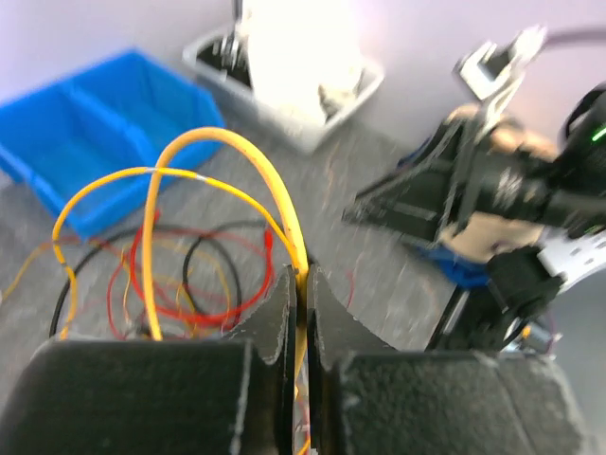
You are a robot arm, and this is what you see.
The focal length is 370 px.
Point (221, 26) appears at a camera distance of 85.6 centimeters.
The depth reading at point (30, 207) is 59.3 centimeters.
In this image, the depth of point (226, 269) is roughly 57.3 centimeters.
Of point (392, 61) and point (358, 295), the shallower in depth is point (358, 295).
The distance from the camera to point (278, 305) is 10.0 centimeters.
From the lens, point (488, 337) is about 54.4 centimeters away.
